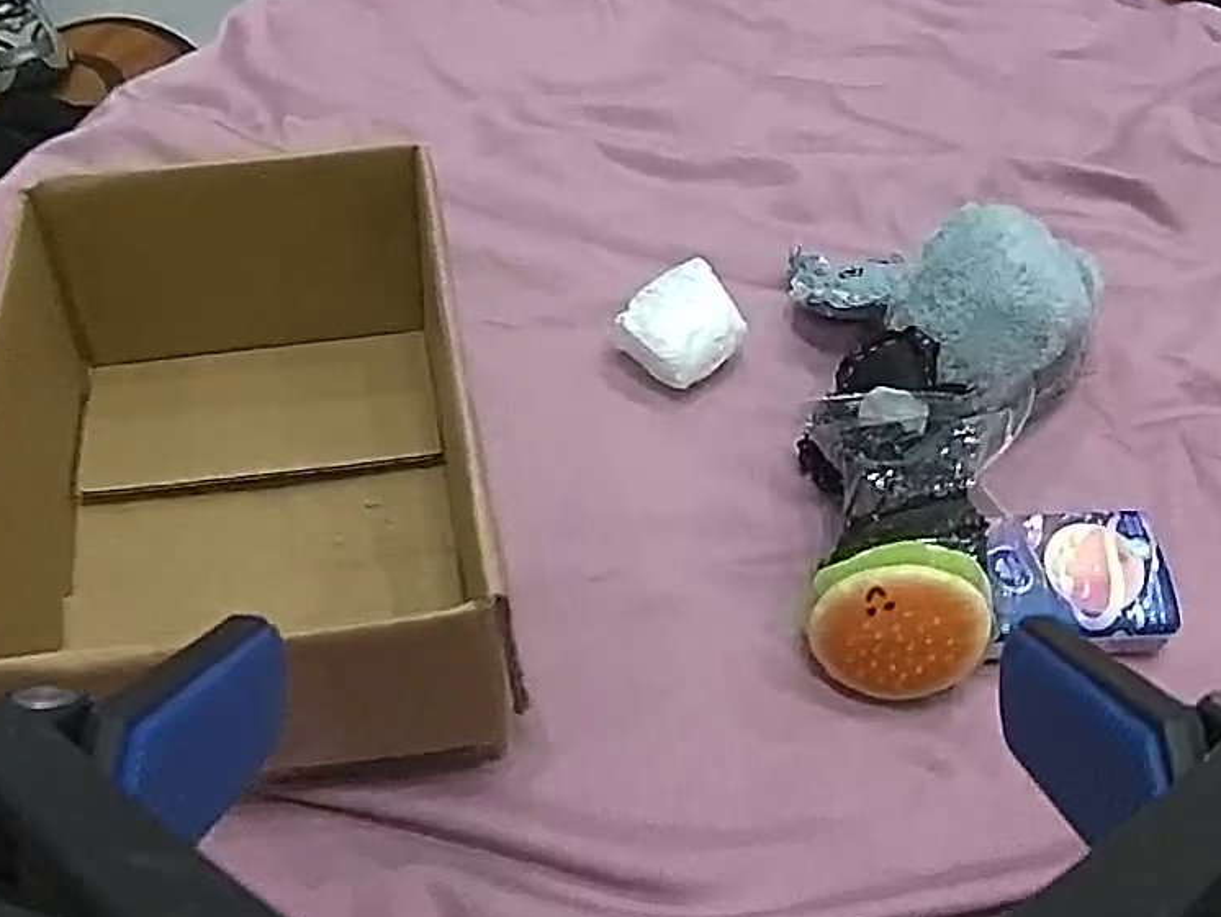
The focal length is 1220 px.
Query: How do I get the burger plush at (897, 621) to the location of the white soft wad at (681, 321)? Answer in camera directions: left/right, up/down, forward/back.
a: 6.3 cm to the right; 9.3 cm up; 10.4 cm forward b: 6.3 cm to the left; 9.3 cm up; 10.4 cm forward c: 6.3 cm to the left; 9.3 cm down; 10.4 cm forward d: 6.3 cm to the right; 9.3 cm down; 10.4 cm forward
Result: b: 6.3 cm to the left; 9.3 cm up; 10.4 cm forward
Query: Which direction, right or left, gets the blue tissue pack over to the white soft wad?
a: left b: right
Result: a: left
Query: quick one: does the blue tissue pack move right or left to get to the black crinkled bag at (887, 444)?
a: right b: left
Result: b: left
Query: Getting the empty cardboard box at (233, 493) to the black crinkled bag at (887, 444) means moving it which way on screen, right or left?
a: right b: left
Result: a: right
